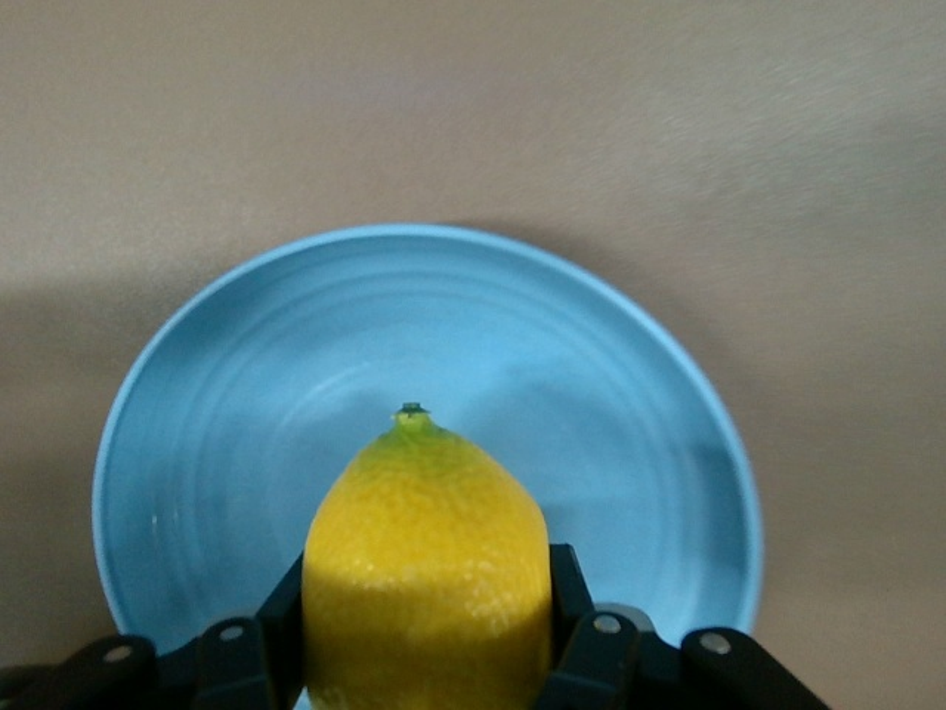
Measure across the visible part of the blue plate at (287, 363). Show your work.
Physical size ≈ 18.4 cm
Edge pixels: (102, 441), (735, 430)
Size in pixels = √((735 - 102)² + (441 - 430)²) = 633 px
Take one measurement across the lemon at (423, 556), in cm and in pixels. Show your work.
Physical size ≈ 5.4 cm
Edge pixels: (303, 556), (547, 556)
Size in pixels = 547 - 303 = 244 px
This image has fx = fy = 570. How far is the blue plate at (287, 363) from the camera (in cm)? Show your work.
Distance from the camera = focal length × physical size / size in pixels = 570 × 18.4 / 633 = 16.6 cm
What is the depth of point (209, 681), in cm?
9.3
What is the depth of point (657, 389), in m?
0.16
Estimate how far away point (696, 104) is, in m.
0.16
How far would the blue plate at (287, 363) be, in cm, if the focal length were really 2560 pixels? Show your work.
Distance from the camera = focal length × physical size / size in pixels = 2560 × 18.4 / 633 = 74.4 cm
